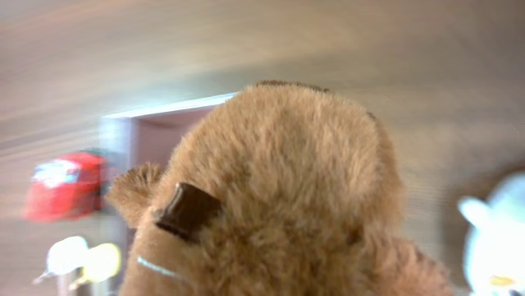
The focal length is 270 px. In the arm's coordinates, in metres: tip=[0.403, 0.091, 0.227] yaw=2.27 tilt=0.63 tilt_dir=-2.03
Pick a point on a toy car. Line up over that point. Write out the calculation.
Toy car: pixel (70, 178)
Where the gripper would land: (316, 202)
Error right in the picture ≈ -0.325 m
Error up in the picture ≈ 0.029 m
Picture right, in the arm's axes = (cos(yaw), sin(yaw)) = (cos(2.27), sin(2.27)) = (-0.644, 0.765)
Picture up, in the arm's axes = (-sin(yaw), cos(yaw)) = (-0.765, -0.644)
Move = error right × picture right + error up × picture up = -0.325 × (-0.644, 0.765) + 0.029 × (-0.765, -0.644) = (0.187, -0.267) m
Goal = tip + move = (0.403, 0.091) + (0.187, -0.267) = (0.590, -0.176) m
Distance to move = √(0.187² + (-0.267)²) = 0.326 m
Lined up before the move (within 0.02 m)? 0.326 ≥ 0.02, so no
